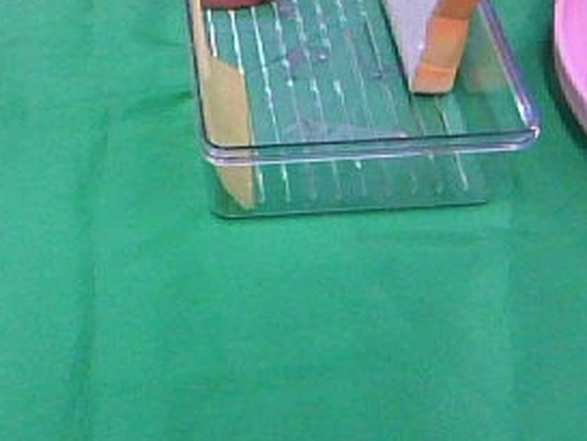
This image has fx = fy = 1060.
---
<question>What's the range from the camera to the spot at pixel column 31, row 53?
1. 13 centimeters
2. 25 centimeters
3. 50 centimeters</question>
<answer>3.</answer>
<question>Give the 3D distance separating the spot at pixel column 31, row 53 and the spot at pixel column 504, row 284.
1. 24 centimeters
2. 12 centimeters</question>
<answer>1.</answer>
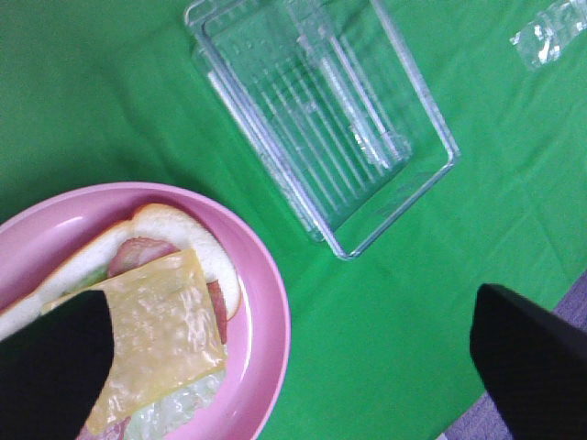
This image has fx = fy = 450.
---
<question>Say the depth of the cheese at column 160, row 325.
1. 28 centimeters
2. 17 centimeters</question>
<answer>1.</answer>
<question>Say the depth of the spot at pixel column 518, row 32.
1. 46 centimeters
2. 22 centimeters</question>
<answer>1.</answer>
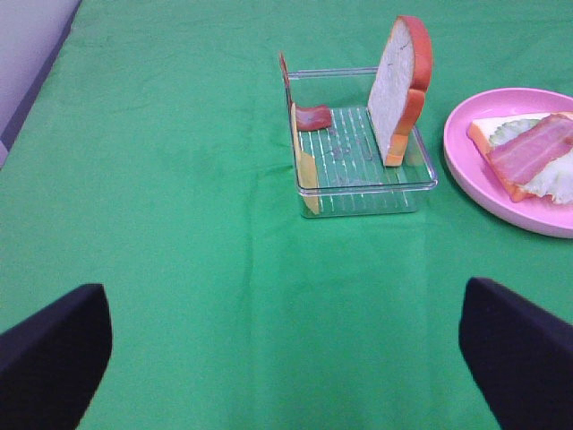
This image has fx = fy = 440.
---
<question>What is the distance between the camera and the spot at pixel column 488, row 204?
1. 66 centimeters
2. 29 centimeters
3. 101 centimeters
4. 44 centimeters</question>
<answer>4.</answer>
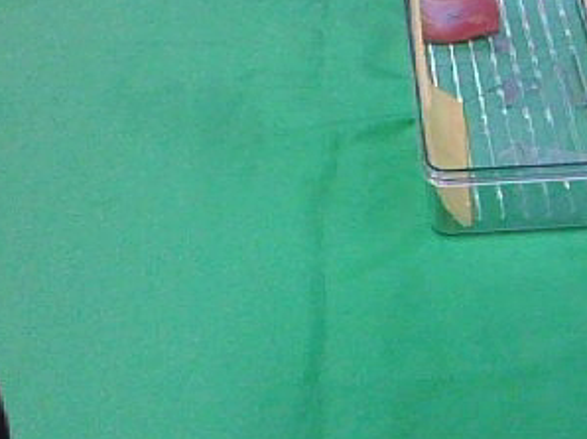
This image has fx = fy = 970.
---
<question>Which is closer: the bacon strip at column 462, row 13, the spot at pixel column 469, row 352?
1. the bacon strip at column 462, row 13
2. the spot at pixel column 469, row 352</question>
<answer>2.</answer>
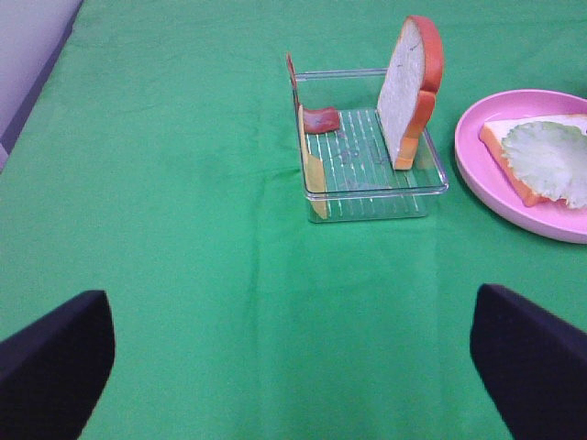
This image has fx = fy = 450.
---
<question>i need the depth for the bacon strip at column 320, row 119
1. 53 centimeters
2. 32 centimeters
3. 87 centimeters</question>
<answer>1.</answer>
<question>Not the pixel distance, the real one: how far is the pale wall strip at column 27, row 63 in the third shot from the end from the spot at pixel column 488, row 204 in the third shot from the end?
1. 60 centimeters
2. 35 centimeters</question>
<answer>1.</answer>
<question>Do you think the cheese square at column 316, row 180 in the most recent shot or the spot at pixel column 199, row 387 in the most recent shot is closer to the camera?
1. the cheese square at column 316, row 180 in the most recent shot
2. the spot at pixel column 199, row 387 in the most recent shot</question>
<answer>2.</answer>
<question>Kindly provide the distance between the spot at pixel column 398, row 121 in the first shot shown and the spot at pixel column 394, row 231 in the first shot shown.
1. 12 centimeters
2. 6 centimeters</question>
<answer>2.</answer>
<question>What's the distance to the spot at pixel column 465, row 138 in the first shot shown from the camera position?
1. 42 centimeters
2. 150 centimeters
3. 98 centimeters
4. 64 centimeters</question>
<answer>1.</answer>
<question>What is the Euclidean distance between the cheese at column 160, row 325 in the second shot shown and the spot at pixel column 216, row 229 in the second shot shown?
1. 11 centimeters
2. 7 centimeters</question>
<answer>2.</answer>
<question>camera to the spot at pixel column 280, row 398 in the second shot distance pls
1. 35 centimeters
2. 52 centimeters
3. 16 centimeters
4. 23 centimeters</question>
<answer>1.</answer>
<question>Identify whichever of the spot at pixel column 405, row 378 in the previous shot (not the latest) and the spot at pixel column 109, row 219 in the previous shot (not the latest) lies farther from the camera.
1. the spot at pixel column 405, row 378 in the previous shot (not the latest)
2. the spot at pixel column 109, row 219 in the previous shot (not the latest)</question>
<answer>2.</answer>
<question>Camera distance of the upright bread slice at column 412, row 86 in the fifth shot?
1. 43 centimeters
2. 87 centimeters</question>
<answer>1.</answer>
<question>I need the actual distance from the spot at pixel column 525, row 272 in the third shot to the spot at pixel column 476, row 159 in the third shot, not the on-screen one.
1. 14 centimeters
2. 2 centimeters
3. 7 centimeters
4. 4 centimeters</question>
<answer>1.</answer>
